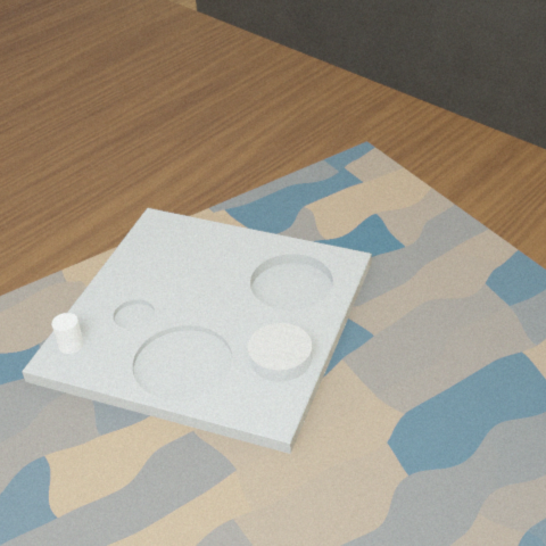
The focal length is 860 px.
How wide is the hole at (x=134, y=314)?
2.3 cm
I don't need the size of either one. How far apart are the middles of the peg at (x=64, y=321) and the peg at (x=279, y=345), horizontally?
11.0 cm
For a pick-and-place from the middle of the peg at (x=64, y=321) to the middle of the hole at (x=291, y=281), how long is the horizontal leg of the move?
12.4 cm
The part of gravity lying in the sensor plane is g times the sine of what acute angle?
48 deg
